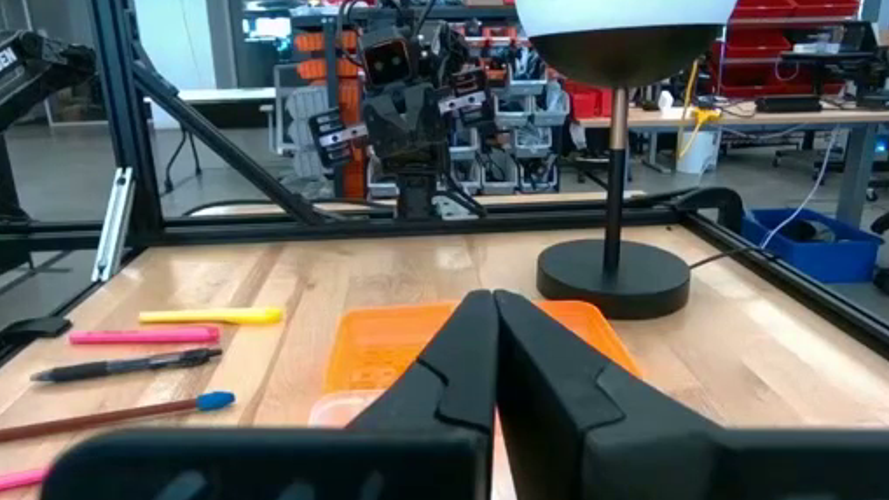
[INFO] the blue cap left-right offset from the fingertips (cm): left by 17.0
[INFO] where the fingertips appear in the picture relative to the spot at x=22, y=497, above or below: above
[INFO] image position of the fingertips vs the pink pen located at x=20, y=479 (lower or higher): higher
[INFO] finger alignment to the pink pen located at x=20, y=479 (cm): left by 26.1; down by 21.1
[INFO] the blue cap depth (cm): 40.4
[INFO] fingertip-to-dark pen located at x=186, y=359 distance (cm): 42.6
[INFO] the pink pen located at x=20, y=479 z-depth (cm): 33.7
